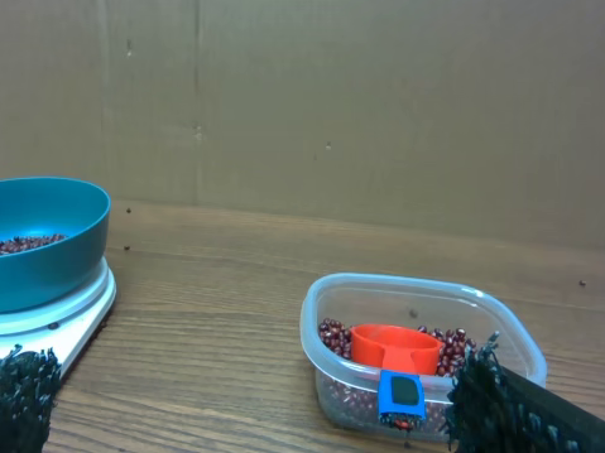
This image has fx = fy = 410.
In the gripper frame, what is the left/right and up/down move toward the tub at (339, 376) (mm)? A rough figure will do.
right: 48 millimeters, down: 119 millimeters

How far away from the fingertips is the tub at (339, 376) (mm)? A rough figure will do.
approx. 175 millimeters

